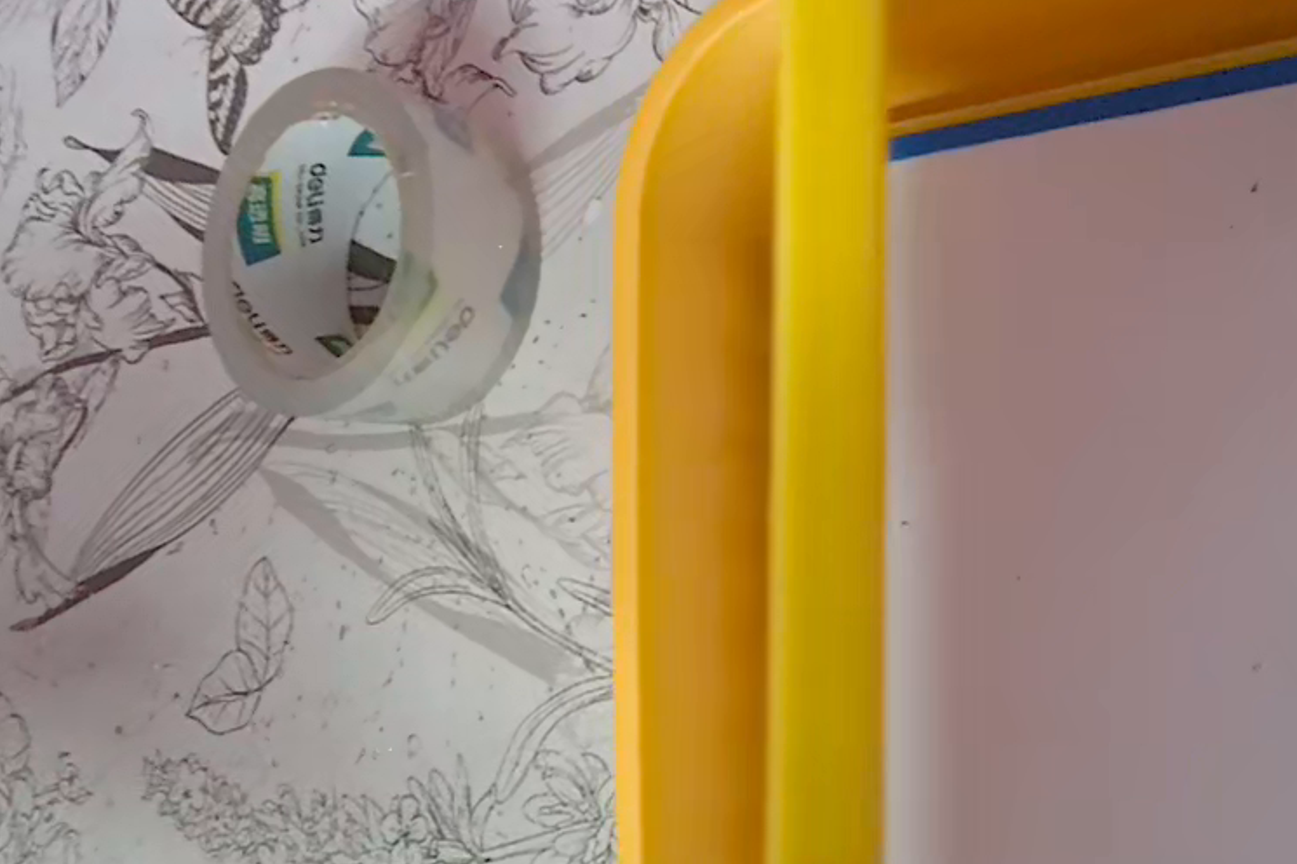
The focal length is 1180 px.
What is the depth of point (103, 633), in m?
0.466
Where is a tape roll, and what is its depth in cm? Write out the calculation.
Pixel: (338, 241)
Endpoints: (206, 234), (536, 258)
Apparent size = sqrt((536 - 206)^2 + (258 - 234)^2) = 331 px
True size ≈ 11.1 cm
Depth = focal length * true size / apparent size = 1180 * 11.1 / 331 = 39.6 cm
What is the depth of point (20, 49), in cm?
54.2
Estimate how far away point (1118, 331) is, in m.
0.266
